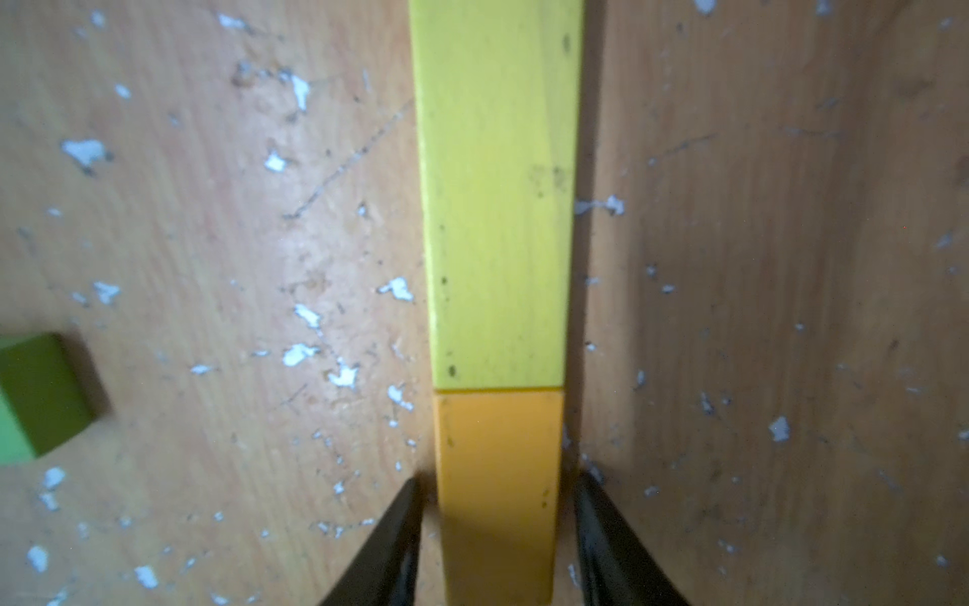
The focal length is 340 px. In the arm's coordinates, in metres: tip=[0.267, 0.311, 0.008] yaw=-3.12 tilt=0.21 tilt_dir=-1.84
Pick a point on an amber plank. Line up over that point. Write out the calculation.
Amber plank: pixel (498, 473)
Spot straight below the gripper: (491, 493)
Gap right in the image ≈ 0.000 m
Gap up in the image ≈ 0.017 m
Image right, in the arm's axes = (cos(yaw), sin(yaw)) = (cos(-3.12), sin(-3.12)) = (-1.000, -0.022)
Image up, in the arm's axes = (-sin(yaw), cos(yaw)) = (0.022, -1.000)
Move = gap right * image right + gap up * image up = 0.000 * (-1.000, -0.022) + 0.017 * (0.022, -1.000) = (0.000, -0.017) m
New position = tip + move = (0.267, 0.311) + (0.000, -0.017) = (0.267, 0.294) m
Distance to move = sqrt(0.000^2 + (-0.017)^2) = 0.017 m
Already lined up (within 0.02 m)? 0.017 < 0.02, so yes
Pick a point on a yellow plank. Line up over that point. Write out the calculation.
Yellow plank: pixel (498, 210)
Spot straight below the gripper: (491, 493)
Gap right in the image ≈ 0.000 m
Gap up in the image ≈ 0.072 m
Image right, in the arm's axes = (cos(yaw), sin(yaw)) = (cos(-3.12), sin(-3.12)) = (-1.000, -0.022)
Image up, in the arm's axes = (-sin(yaw), cos(yaw)) = (0.022, -1.000)
Move = gap right * image right + gap up * image up = 0.000 * (-1.000, -0.022) + 0.072 * (0.022, -1.000) = (0.002, -0.072) m
New position = tip + move = (0.267, 0.311) + (0.002, -0.072) = (0.269, 0.239) m
Distance to move = sqrt(0.002^2 + (-0.072)^2) = 0.072 m
Already lined up (within 0.02 m)? 0.072 >= 0.02, so no
